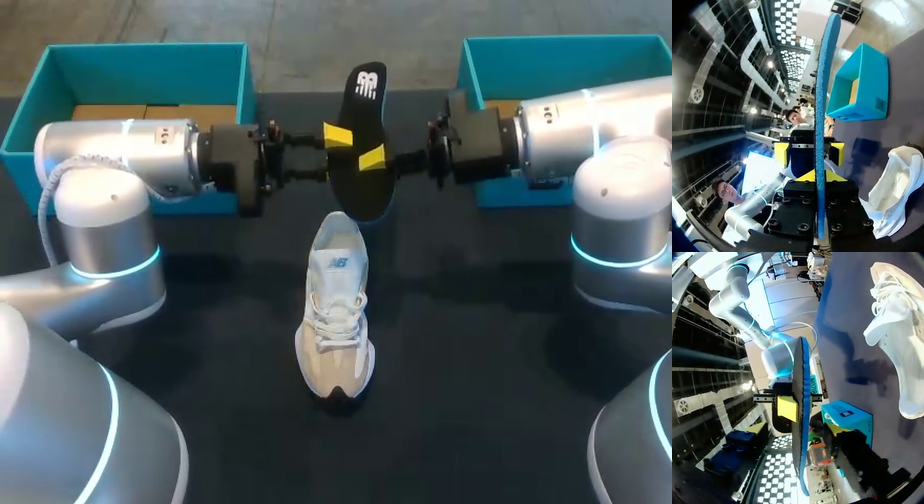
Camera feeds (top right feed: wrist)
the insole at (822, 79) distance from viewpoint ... 2.5 inches.
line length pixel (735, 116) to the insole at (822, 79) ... 276.5 inches.
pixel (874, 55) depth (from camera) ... 11.7 inches.
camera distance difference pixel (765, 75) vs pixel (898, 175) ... 273.3 inches.
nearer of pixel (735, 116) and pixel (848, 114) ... Pixel (848, 114).
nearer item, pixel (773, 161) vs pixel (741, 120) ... Pixel (773, 161).
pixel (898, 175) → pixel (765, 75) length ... 327.2 inches.
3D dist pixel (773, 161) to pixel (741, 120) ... 225.6 inches.
